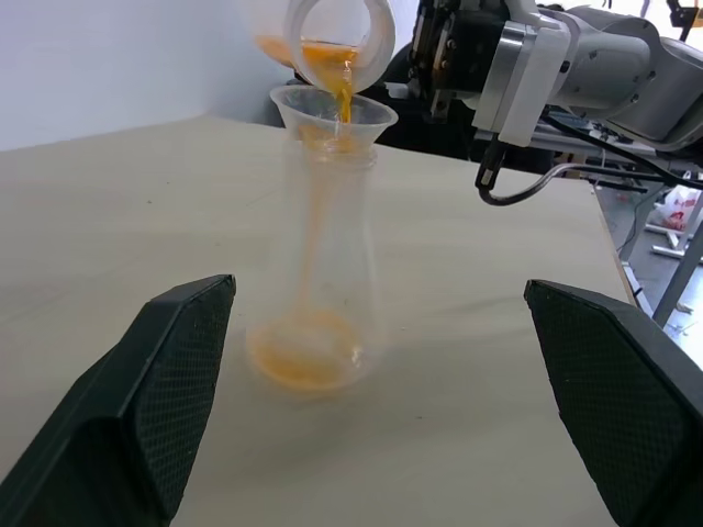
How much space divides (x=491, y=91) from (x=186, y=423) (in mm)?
204

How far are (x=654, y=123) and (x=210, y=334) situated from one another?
0.958ft

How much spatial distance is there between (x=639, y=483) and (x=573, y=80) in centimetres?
22.8

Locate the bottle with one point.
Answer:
(320,253)

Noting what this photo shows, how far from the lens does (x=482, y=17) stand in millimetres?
210

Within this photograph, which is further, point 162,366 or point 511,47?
point 511,47

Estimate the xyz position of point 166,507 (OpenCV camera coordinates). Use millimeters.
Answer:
(-29, 38, 67)

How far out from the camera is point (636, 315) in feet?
0.243

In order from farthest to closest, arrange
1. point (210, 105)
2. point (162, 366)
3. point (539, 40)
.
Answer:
point (210, 105) > point (539, 40) > point (162, 366)

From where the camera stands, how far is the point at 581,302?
8.1 cm

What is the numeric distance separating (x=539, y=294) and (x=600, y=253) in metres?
0.480

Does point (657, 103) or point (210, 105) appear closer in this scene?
point (657, 103)

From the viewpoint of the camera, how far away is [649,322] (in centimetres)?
7.3

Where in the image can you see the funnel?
(333, 115)

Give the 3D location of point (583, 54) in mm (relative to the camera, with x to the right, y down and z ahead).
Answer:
(121, -110, 222)

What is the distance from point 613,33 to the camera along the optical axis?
234 mm

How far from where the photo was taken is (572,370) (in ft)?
0.271

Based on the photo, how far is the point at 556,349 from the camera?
9.0cm

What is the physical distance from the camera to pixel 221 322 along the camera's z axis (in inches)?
3.73
